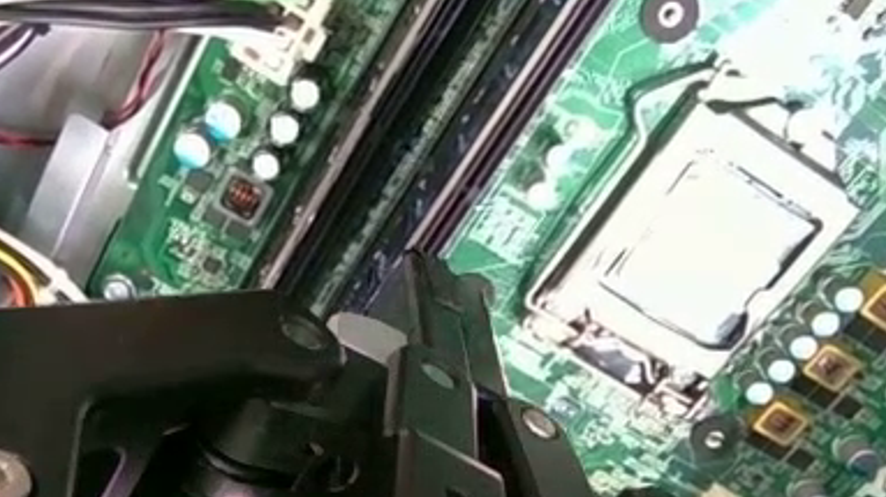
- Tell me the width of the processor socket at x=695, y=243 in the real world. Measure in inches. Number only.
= 2.6
